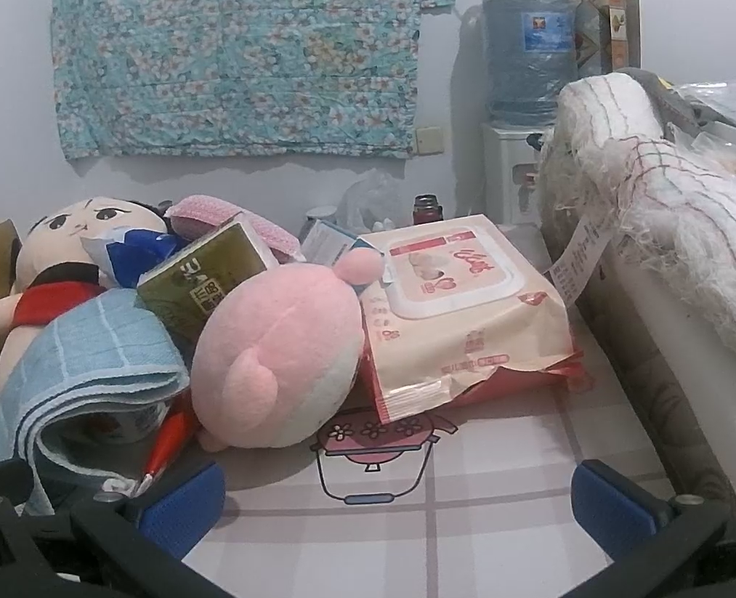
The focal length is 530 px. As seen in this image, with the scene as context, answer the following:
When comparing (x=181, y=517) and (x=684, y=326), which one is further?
(x=684, y=326)

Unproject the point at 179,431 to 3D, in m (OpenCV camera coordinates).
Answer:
(-0.106, 0.072, 0.285)

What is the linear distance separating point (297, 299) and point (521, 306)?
13.2cm

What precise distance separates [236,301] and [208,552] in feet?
0.421

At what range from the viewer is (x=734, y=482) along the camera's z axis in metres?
0.169

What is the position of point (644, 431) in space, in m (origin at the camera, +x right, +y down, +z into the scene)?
(0.159, 0.073, 0.276)

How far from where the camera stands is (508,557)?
21.1 centimetres

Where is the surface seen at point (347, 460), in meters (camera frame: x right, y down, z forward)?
(-0.012, 0.089, 0.293)

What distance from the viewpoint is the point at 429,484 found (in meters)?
0.266

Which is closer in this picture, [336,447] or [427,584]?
[427,584]

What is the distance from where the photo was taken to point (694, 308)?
8.16 inches

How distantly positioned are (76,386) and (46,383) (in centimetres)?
2.2

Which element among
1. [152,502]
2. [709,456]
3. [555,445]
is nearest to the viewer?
[152,502]

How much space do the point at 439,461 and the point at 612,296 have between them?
0.512 ft

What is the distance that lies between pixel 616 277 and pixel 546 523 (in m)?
0.165

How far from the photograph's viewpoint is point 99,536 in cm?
7.1

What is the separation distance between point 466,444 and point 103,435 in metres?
0.215

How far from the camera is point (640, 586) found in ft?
0.189

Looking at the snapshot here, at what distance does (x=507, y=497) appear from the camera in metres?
0.247

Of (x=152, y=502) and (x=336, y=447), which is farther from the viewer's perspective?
(x=336, y=447)

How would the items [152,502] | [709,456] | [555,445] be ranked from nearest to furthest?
[152,502], [709,456], [555,445]

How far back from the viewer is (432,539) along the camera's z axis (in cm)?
22.8

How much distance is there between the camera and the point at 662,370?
257 mm
